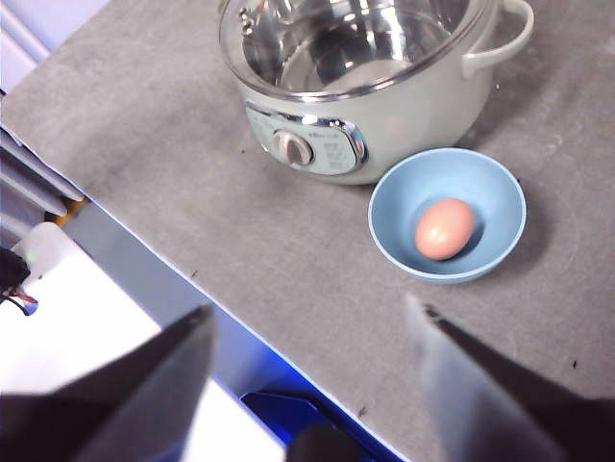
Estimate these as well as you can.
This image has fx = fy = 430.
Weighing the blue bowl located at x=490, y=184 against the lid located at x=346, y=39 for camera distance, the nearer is the blue bowl.
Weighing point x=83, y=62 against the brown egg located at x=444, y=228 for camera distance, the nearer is the brown egg located at x=444, y=228.
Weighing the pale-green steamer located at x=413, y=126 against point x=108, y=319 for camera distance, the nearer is the pale-green steamer located at x=413, y=126.
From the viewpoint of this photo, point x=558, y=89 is 43.7 cm away.
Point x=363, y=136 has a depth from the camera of 35.9 cm.
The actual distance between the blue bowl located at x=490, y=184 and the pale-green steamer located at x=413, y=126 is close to 8.1 cm.
